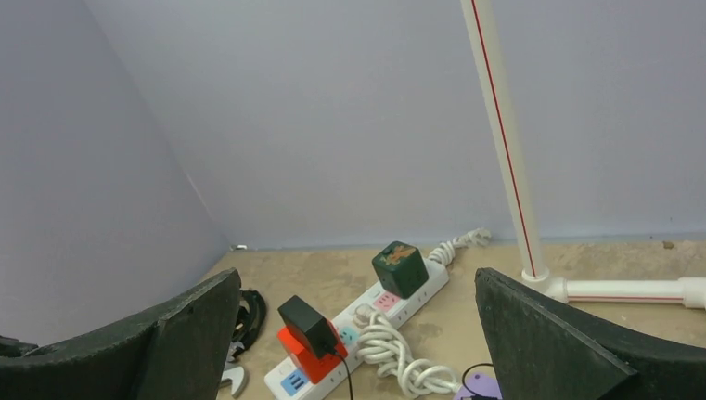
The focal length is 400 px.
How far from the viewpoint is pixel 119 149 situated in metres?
0.835

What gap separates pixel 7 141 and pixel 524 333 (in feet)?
2.829

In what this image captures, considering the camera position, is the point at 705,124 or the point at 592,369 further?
the point at 705,124

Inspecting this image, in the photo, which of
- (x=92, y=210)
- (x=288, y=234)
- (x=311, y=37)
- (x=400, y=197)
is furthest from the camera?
(x=288, y=234)

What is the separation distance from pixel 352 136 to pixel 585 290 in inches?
16.71

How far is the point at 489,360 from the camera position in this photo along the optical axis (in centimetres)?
48.0

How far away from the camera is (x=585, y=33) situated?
47.9cm

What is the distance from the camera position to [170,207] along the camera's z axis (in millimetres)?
916

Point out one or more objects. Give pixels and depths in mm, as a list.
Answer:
- strip [433,283]: 602 mm
- plug [307,324]: 455 mm

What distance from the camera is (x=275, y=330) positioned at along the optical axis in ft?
2.203

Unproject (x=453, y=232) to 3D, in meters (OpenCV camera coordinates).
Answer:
(0.181, 0.059, 0.724)

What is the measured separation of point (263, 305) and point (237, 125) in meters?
0.351

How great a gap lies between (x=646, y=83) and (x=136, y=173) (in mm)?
902

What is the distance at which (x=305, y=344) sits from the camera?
476mm

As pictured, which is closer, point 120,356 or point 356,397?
point 120,356

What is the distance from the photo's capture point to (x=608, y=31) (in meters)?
0.468

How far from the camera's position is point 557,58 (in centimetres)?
50.6

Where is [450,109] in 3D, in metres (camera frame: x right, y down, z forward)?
(0.146, -0.135, 0.602)
